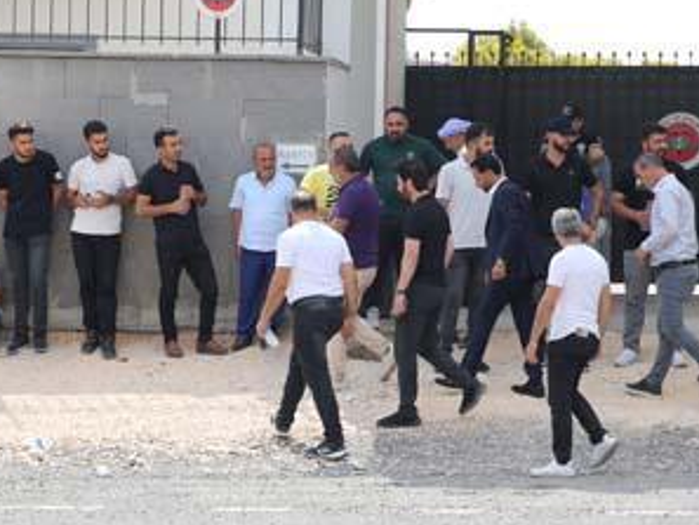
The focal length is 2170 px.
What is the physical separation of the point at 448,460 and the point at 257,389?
298cm

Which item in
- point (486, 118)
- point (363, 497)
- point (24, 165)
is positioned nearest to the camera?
point (363, 497)

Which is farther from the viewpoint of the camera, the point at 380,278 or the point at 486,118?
the point at 486,118

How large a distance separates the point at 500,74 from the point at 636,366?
5.46m

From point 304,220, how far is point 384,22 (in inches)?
276

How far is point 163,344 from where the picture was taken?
17.9 meters

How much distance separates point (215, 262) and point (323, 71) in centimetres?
184

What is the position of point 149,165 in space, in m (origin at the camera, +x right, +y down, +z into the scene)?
(-1.68, -0.81, 18.21)

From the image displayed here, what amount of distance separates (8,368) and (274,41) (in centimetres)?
390

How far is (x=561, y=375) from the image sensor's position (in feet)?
41.8

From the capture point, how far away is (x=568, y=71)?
21.7m

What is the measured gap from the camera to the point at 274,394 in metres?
16.0

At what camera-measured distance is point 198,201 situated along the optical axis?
1754 centimetres

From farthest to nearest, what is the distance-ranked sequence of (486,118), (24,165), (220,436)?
(486,118) → (24,165) → (220,436)

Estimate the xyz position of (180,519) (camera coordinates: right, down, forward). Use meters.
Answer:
(-0.86, 1.30, 10.94)

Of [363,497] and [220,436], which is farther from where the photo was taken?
[220,436]

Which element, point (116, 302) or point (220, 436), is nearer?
point (220, 436)

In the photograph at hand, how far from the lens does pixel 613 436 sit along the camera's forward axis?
540 inches

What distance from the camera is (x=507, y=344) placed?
1789 cm

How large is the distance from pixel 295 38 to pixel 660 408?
215 inches

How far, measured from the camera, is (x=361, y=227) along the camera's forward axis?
16.1 m

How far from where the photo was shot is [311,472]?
42.8ft

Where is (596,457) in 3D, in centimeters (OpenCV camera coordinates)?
(148, 117, 1298)
